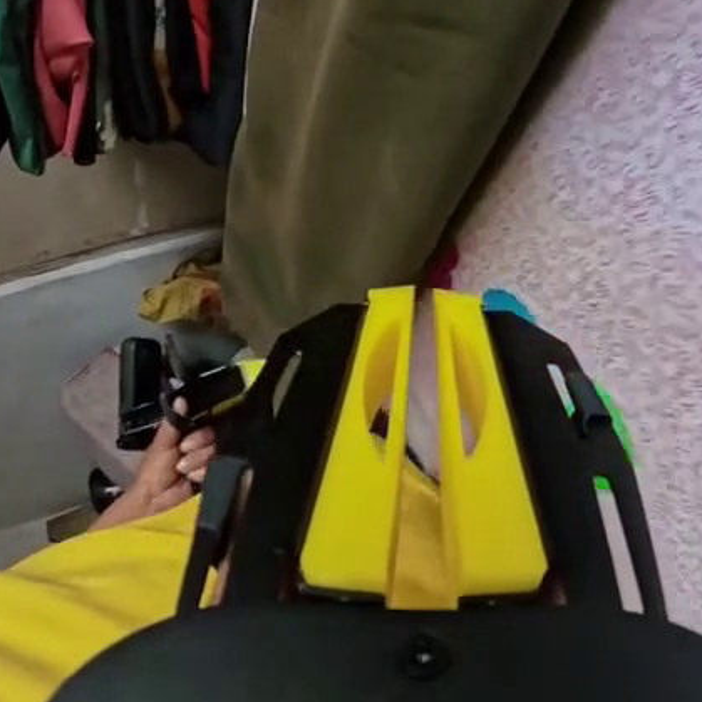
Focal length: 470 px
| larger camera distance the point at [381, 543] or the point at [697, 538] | the point at [697, 538] |
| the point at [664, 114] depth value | 16.1 cm |
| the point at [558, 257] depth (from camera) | 23.9 cm |
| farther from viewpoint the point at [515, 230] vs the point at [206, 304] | the point at [206, 304] |
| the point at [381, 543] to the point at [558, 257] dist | 21.9 cm |
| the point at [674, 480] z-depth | 20.9 cm |
